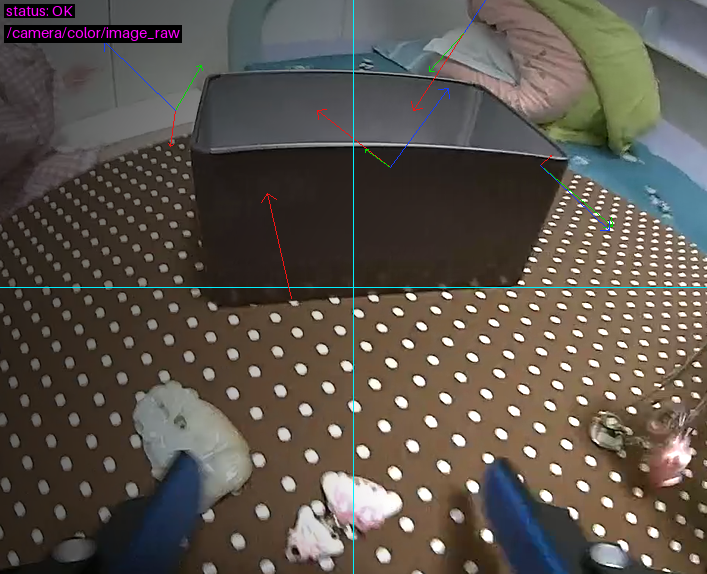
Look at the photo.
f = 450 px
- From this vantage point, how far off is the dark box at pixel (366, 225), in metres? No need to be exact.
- about 0.16 metres
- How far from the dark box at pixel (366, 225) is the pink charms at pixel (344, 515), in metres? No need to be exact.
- about 0.10 metres
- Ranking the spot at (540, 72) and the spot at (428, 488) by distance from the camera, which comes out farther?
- the spot at (540, 72)
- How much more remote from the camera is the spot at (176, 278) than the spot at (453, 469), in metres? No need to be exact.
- about 0.05 metres
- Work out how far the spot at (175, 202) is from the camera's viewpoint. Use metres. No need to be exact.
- about 0.23 metres
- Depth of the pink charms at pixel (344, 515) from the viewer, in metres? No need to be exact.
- about 0.11 metres
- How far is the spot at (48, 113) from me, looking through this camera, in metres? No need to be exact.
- about 0.84 metres
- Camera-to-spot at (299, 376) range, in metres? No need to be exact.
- about 0.15 metres
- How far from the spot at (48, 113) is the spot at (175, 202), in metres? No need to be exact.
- about 0.95 metres
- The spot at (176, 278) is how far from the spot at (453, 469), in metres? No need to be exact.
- about 0.14 metres
